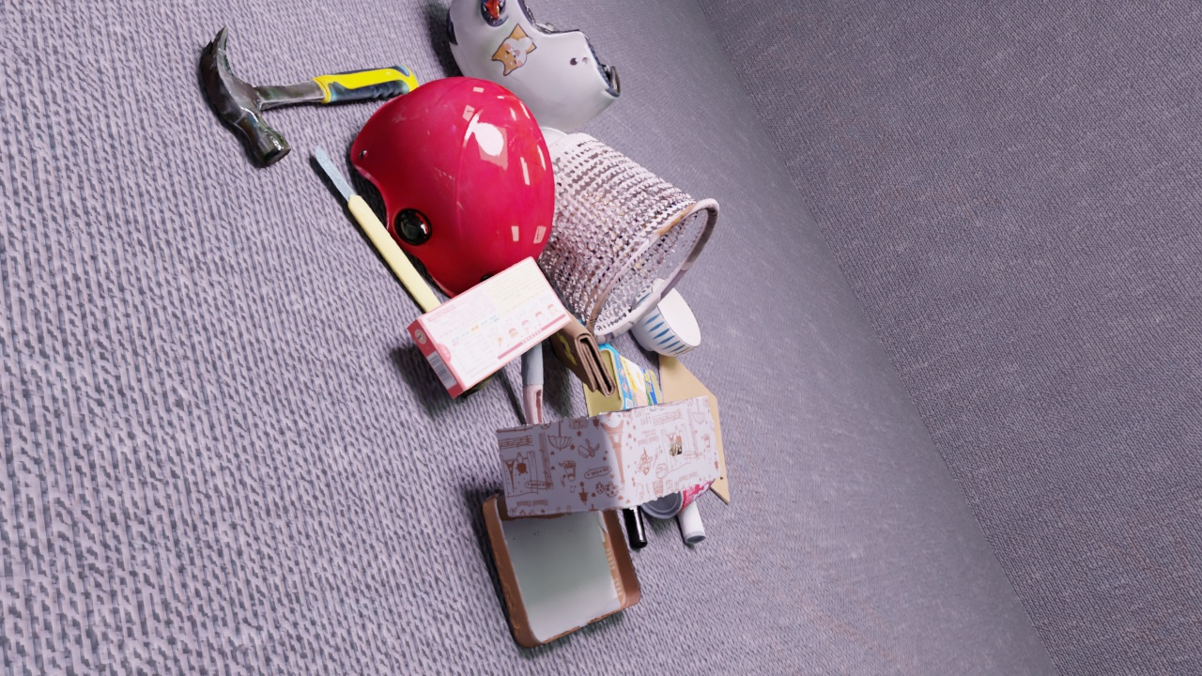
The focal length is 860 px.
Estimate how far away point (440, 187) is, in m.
0.825
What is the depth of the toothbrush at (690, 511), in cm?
108.8
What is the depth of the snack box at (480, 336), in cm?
80.6
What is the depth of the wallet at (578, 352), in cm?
95.0
